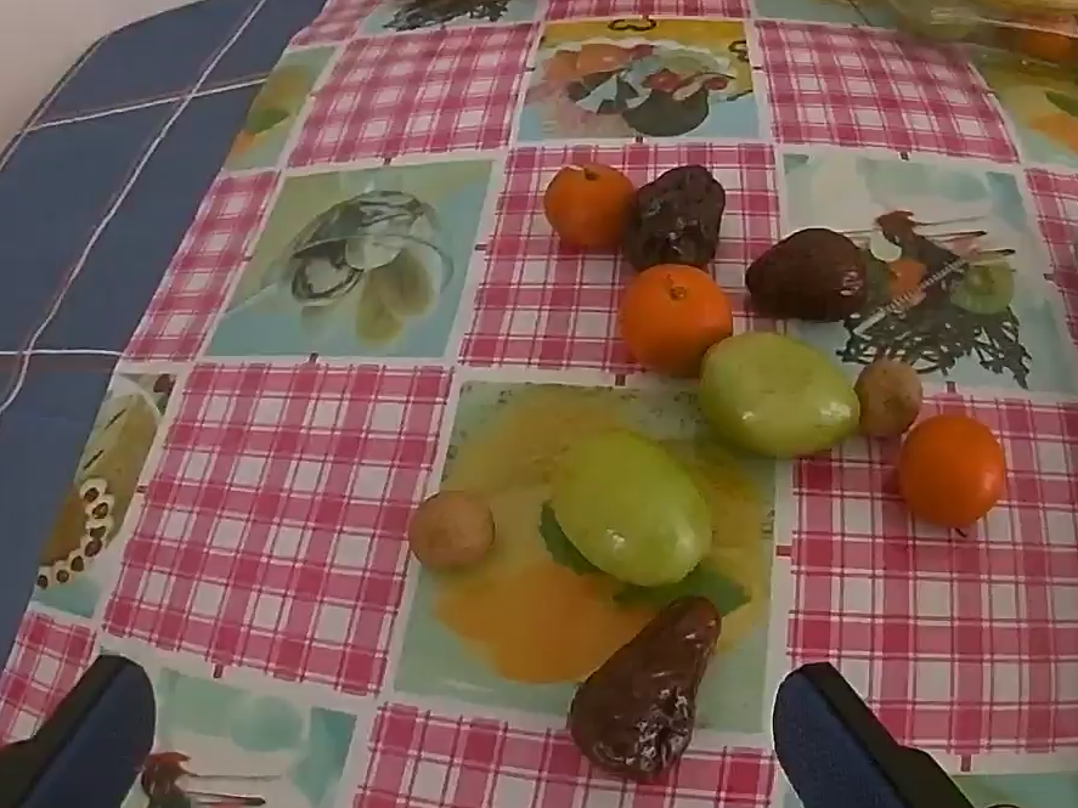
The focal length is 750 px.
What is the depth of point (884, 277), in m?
0.254
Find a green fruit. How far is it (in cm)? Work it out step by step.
Location: (630, 507)
Opposite edges: (568, 448), (690, 570)
Span in the image = √((690 - 568)² + (570 - 448)²) = 173 px
True span ≈ 5.0 cm
Depth = focal length × true span / span in the image = 750 × 5.0 / 173 = 21.7 cm
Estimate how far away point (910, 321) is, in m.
0.241
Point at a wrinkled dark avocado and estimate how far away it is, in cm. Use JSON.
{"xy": [630, 721], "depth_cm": 17.9}
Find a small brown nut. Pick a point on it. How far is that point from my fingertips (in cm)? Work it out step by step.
Where the fingertips would meet: at (456, 638), depth ≈ 13.1 cm
Small brown nut: at (455, 529), depth ≈ 23.0 cm
Ahead = object depth - fingertip depth = 23.0 - 13.1 = 9.9 cm
Right of the fingertips ≈ -0.1 cm
Down from the fingertips ≈ -0.8 cm
Total distance = √(ahead² + right² + down²) = √(9.9² + (-0.1)² + (-0.8)²) = 9.9 cm
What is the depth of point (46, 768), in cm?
7.3
